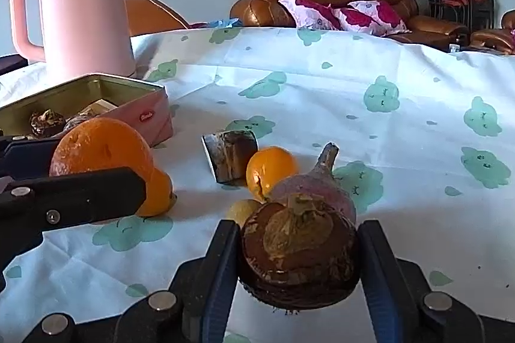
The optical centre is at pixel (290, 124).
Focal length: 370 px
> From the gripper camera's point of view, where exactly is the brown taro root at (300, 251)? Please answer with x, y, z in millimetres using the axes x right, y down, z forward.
(1, 33, 101)
